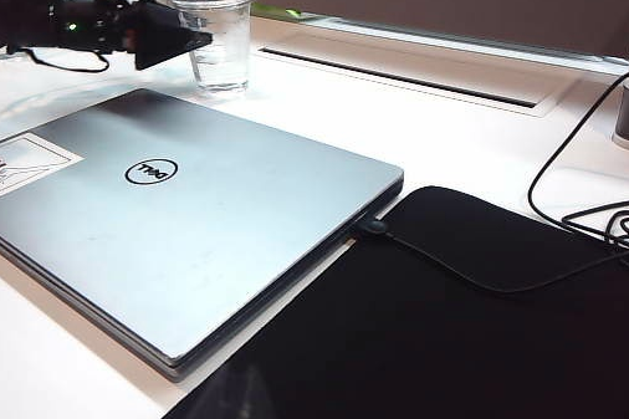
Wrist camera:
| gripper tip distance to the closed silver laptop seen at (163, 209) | 0.306 meters. |
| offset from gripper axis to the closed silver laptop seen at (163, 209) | Left 0.086 meters, then down 0.146 meters. |
